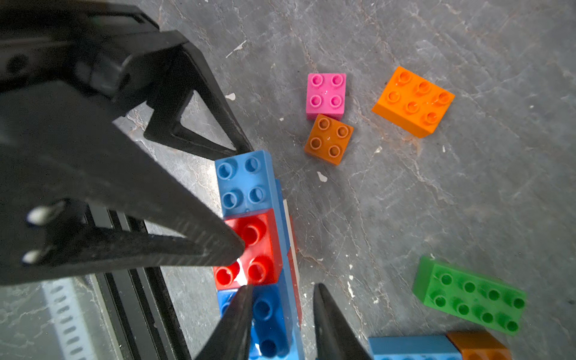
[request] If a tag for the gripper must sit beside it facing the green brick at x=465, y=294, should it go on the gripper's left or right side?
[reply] right
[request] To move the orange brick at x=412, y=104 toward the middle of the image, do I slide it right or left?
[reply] left
